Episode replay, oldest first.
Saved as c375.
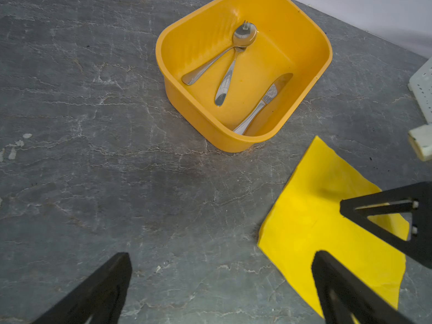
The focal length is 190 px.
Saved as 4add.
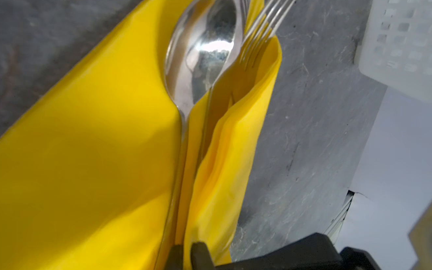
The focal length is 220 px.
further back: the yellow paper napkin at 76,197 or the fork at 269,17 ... the fork
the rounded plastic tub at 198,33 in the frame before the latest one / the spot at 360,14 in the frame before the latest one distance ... 449 mm
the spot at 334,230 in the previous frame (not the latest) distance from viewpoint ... 256 mm
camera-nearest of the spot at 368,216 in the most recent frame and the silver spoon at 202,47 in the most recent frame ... the silver spoon at 202,47 in the most recent frame
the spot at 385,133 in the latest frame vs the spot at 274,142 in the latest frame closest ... the spot at 274,142 in the latest frame
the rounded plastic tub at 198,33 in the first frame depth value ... 247 mm
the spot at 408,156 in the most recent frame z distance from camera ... 531 mm
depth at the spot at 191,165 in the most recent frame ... 121 mm
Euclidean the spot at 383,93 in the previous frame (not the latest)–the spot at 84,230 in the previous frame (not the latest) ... 561 mm
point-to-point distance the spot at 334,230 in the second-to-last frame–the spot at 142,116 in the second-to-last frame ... 295 mm
